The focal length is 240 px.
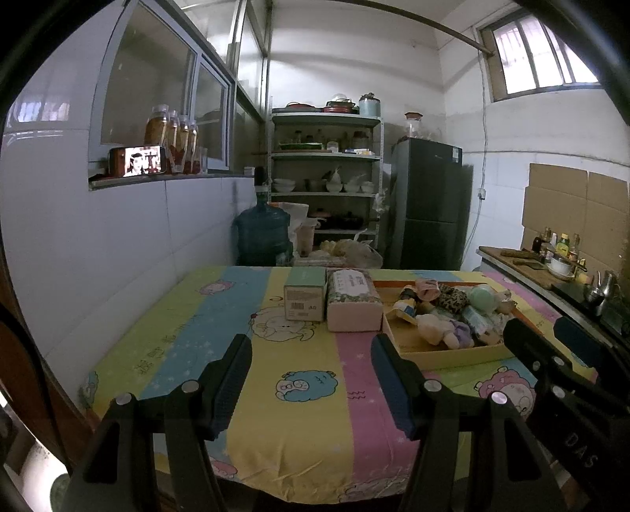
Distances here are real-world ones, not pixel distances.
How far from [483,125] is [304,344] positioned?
93.30 inches

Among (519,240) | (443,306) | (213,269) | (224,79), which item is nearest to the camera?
(443,306)

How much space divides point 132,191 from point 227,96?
1060mm

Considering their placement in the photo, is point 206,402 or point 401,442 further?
point 401,442

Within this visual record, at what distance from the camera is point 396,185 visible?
6.714 ft

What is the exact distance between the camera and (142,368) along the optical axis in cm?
26.2

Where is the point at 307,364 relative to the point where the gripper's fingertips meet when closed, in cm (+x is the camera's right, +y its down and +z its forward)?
(-0.8, 8.2, 17.2)

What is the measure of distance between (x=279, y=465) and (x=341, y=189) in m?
2.059

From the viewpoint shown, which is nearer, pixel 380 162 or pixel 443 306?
pixel 443 306

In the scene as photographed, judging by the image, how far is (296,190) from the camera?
2.084 meters

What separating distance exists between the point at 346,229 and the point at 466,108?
1809 mm

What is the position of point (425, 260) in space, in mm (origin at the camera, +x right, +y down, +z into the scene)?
(1017, -129, 2037)

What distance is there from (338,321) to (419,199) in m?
1.839

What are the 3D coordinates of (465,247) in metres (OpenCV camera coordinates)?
(1.487, -0.270, 2.023)

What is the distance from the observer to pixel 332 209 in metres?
2.223

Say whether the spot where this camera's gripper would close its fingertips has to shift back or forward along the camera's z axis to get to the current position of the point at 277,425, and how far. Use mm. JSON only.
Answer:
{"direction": "forward", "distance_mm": 82}

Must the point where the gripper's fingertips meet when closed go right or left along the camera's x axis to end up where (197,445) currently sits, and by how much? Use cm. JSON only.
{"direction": "left", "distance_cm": 3.2}

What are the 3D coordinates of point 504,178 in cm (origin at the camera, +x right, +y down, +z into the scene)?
(152.5, -76.8, 136.5)

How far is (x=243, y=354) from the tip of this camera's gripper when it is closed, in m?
0.043

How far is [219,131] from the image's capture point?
1.047 meters

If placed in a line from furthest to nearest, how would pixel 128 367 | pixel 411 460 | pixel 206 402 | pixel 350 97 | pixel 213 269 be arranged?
pixel 350 97 > pixel 213 269 > pixel 128 367 > pixel 411 460 > pixel 206 402

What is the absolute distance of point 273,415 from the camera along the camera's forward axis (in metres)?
0.224

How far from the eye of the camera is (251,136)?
1744 millimetres

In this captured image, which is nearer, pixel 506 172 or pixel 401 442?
pixel 401 442

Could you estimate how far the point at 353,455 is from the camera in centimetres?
18.4

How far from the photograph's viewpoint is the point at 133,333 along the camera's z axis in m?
0.332

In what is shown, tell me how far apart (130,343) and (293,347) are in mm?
277
